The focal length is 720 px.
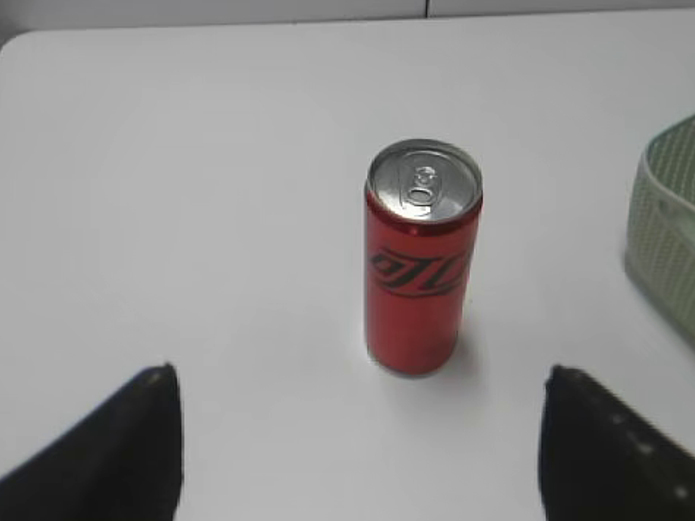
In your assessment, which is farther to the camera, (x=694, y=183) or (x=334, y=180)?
(x=334, y=180)

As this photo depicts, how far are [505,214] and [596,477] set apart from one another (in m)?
0.427

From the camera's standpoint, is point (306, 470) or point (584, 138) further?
point (584, 138)

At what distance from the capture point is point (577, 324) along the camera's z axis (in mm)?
454

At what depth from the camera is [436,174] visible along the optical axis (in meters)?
0.337

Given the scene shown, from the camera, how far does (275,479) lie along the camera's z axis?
0.400m

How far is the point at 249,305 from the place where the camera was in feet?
1.551

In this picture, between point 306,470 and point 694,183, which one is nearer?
point 306,470

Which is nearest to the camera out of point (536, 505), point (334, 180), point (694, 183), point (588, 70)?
point (536, 505)

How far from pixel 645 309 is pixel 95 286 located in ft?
1.180

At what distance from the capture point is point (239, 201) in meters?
0.532

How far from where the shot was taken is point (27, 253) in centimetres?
50.8

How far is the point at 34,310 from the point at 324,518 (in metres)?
0.237

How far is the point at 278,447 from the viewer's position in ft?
1.348

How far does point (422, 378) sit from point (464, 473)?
0.200 feet

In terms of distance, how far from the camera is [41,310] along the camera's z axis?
477 millimetres

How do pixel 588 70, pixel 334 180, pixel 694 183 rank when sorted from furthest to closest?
1. pixel 588 70
2. pixel 334 180
3. pixel 694 183

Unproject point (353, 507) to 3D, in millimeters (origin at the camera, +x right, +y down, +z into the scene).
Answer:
(3, 131, 389)

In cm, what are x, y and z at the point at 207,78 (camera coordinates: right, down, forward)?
(-12.4, -16.0, 62.7)

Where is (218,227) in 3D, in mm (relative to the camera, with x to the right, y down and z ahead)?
(-93, -24, 516)

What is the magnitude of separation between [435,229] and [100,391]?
23.9 centimetres

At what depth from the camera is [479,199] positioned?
1.078 feet
